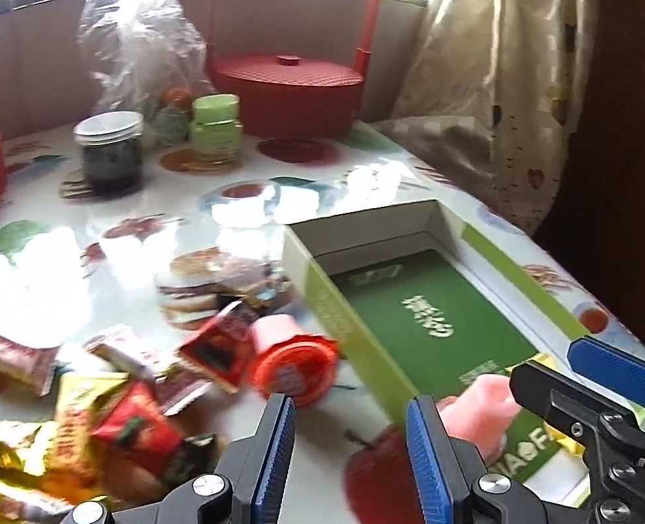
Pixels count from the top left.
**Question:** Checking: how far is the surface at (264, 257) from my camera right now?
[1] 30.8 cm [2] 49.3 cm
**Answer:** [1]

**Question:** which of the surface at (344, 312) and the surface at (554, 71) does the camera see from farther away
[1] the surface at (554, 71) [2] the surface at (344, 312)
**Answer:** [1]

**Question:** distance camera the surface at (239, 10)
[1] 6.4 cm [2] 27.1 cm [3] 55.8 cm [4] 13.2 cm
**Answer:** [3]

**Question:** Which of the surface at (271, 319) and the surface at (394, 18) is at the greater distance from the camera?
[1] the surface at (271, 319) [2] the surface at (394, 18)
**Answer:** [2]

**Question:** Is the surface at (555, 456) less than 10 cm from the camera?
[1] Yes [2] No
**Answer:** [2]

**Question:** Find the real distance, not the image one, between the surface at (555, 456) and the surface at (271, 319).
[1] 8.8 cm [2] 18.9 cm
**Answer:** [2]

